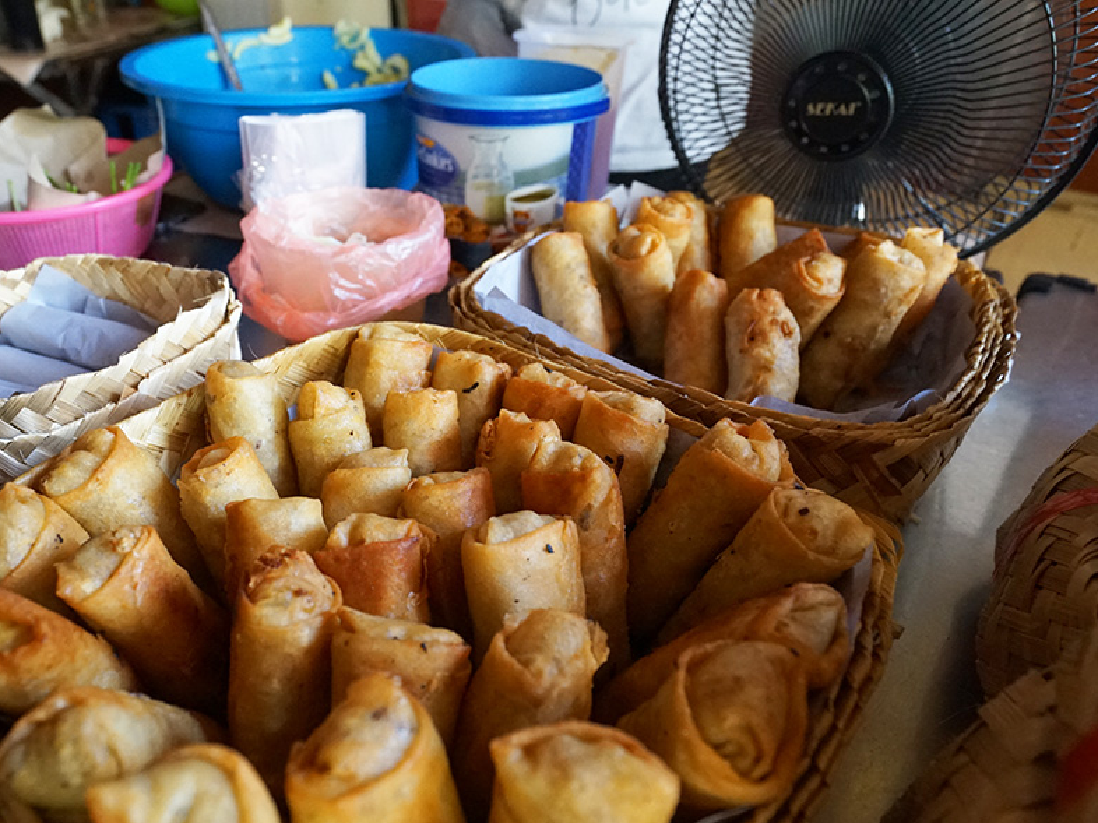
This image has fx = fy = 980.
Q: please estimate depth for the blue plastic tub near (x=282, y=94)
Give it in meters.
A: around 0.863 meters
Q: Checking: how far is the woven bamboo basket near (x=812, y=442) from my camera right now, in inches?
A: around 20.4 inches
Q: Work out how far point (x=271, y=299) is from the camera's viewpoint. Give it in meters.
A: around 0.723 meters
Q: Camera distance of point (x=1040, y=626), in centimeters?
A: around 43.6 centimeters
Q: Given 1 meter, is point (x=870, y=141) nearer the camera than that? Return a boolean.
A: true
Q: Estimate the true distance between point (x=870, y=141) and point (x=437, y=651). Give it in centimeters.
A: around 49.5 centimeters
